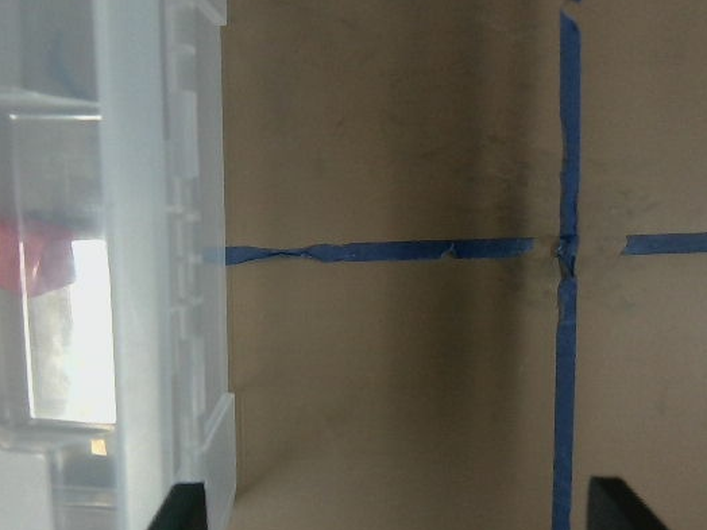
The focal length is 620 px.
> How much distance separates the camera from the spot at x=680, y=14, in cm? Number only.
30.3
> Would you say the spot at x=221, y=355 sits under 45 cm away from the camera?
Yep
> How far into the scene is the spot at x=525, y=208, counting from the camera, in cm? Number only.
32.1
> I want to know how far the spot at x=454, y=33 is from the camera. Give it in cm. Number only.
31.0
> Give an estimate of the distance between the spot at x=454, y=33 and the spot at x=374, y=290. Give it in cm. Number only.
13.7
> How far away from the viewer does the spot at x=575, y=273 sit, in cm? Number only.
32.4
